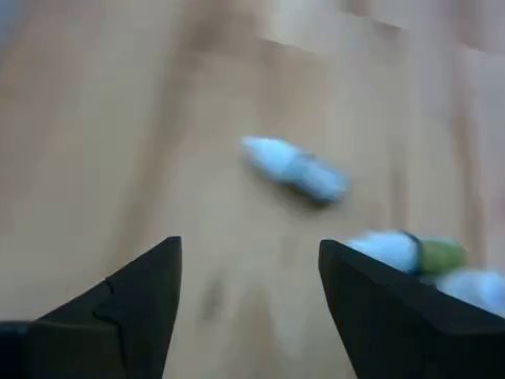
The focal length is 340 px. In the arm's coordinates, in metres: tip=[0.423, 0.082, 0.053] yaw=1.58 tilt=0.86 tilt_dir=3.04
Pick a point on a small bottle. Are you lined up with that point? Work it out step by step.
Small bottle: pixel (495, 291)
Spot straight below the gripper: (233, 282)
Error right in the image ≈ 0.085 m
Error up in the image ≈ -0.010 m
Image right, in the arm's axes = (cos(yaw), sin(yaw)) = (cos(1.58), sin(1.58)) = (-0.009, 1.000)
Image up, in the arm's axes = (-sin(yaw), cos(yaw)) = (-1.000, -0.009)
Move = error right × image right + error up × image up = 0.085 × (-0.009, 1.000) + (-0.010) × (-1.000, -0.009) = (0.009, 0.085) m
New position = tip + move = (0.423, 0.082) + (0.009, 0.085) = (0.432, 0.167) m
Length of the move = √(0.009² + 0.085²) = 0.085 m
Lined up (within 0.02 m)? 0.085 ≥ 0.02, so no
